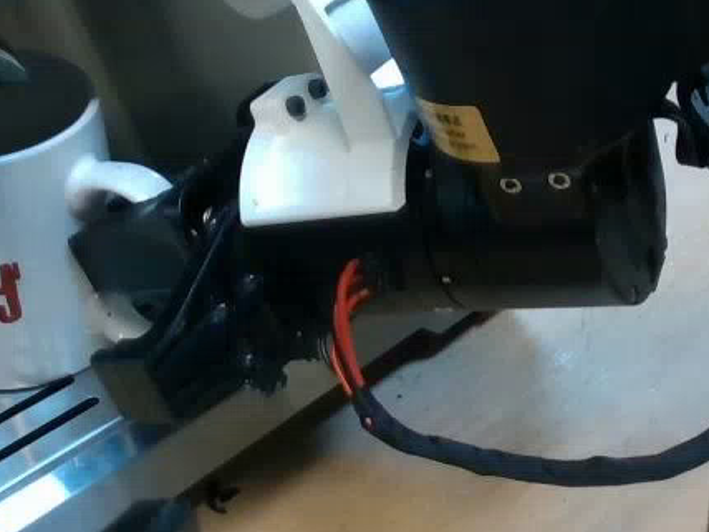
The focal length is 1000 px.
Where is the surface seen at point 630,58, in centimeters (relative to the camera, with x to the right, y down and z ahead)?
(5.6, -4.2, 20.6)

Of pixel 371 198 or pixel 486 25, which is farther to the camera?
pixel 371 198

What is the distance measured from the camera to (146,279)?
325 millimetres

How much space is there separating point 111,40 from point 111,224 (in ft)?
0.420

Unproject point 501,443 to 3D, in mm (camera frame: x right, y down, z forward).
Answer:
(62, 75, 420)

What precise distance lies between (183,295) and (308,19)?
7.5 cm

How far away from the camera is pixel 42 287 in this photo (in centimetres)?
34.4

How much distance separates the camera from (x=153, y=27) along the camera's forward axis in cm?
43.4

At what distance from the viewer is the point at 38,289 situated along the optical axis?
0.343 m

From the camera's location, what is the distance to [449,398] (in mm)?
441

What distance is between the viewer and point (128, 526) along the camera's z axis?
107 mm

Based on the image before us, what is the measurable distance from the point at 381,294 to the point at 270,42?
0.246 meters

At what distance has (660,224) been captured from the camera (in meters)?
0.258

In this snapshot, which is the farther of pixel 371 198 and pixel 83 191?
pixel 83 191

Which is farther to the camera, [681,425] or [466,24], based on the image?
[681,425]

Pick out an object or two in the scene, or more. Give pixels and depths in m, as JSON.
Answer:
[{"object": "tray", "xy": [4, 453], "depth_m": 0.346}, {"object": "mug", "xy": [38, 244], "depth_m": 0.335}]

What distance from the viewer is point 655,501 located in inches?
15.52

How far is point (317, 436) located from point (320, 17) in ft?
0.746
